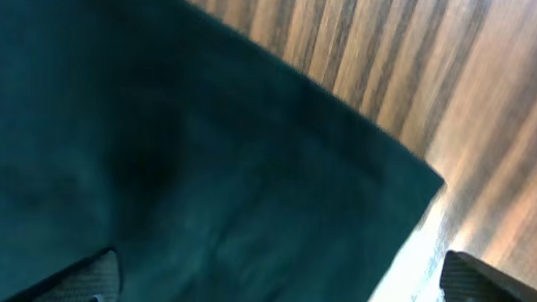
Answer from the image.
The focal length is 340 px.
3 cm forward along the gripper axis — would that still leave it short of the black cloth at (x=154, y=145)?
No
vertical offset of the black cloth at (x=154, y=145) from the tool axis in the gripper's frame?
The TCP, moving up or down in gripper coordinates to center on the black cloth at (x=154, y=145), needs to go 3.1 cm up.
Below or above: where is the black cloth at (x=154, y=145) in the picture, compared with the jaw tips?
The black cloth at (x=154, y=145) appears above the jaw tips in the picture.
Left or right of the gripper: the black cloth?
Aligning the TCP with the black cloth requires a shift to the left.
